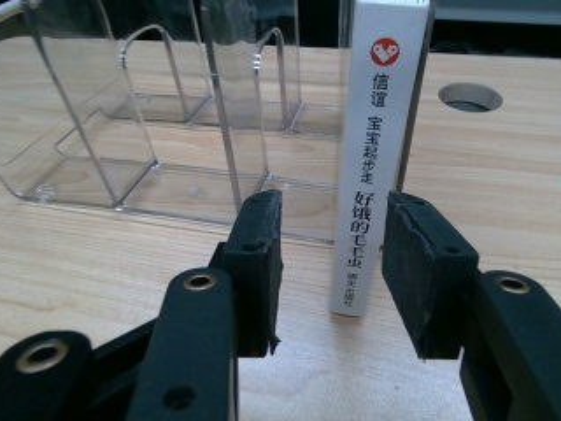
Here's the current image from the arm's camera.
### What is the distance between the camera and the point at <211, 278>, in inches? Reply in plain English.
The distance from the camera to the point at <211, 278> is 2.9 inches.

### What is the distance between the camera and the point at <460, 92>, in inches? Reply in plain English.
The distance from the camera to the point at <460, 92> is 12.7 inches.

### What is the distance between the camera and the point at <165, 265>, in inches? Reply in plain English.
The distance from the camera to the point at <165, 265> is 8.1 inches.

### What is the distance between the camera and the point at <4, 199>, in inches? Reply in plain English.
The distance from the camera to the point at <4, 199> is 10.2 inches.

